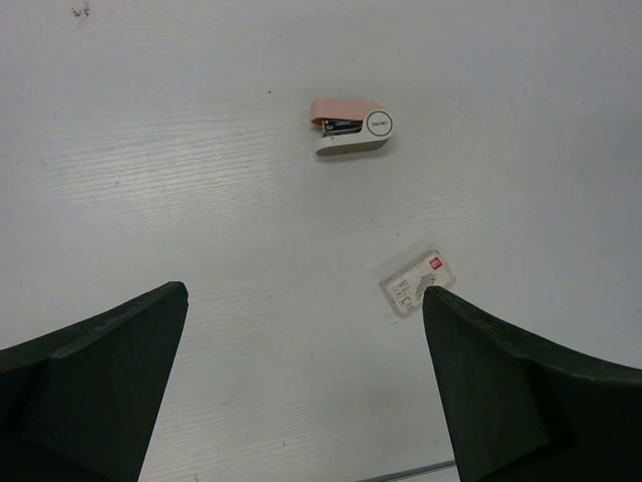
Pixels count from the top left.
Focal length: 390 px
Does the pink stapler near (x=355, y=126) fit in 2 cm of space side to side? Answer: no
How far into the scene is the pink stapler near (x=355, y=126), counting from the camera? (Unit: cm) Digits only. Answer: 31.2
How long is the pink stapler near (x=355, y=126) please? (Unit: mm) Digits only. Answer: 58
